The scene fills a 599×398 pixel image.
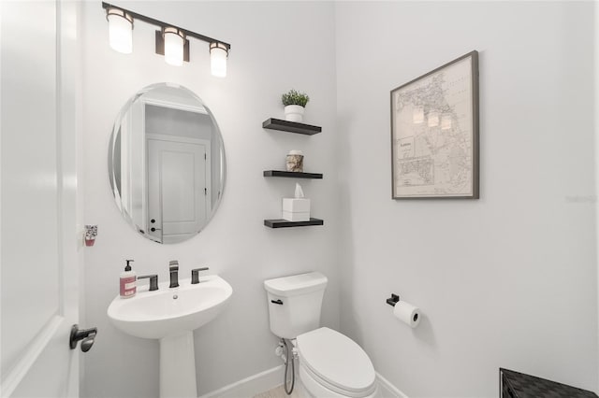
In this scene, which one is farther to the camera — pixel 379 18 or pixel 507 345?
pixel 379 18

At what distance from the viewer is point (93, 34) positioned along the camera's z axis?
4.06ft

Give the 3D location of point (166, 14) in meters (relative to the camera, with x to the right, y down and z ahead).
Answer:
(-0.74, -1.03, 1.41)

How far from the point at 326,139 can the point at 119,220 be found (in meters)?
1.44

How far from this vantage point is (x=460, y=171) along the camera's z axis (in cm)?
119

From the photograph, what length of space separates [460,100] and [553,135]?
0.39 meters

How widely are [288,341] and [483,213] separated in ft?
4.74

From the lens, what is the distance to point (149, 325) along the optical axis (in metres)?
1.04

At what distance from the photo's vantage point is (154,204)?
1.40 meters

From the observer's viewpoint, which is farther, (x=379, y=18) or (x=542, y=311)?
(x=379, y=18)

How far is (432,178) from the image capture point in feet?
4.30

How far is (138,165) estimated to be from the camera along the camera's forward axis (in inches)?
53.6

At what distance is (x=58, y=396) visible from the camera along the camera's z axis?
22.7 inches

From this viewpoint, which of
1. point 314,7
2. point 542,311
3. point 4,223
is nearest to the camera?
point 4,223

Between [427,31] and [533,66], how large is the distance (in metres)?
0.58

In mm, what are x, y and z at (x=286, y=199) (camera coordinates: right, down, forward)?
(-86, 3, 1717)

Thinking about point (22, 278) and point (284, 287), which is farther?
point (284, 287)

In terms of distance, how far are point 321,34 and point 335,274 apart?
1896 millimetres

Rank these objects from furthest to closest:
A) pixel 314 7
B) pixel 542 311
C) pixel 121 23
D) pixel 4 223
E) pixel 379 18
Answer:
pixel 314 7 > pixel 379 18 > pixel 121 23 > pixel 542 311 > pixel 4 223

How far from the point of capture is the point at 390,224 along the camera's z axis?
1.57 m

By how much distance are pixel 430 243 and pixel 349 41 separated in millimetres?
1554

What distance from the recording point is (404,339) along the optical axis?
1.48 m

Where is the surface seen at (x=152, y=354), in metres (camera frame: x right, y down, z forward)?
(-0.80, 0.84, 1.36)
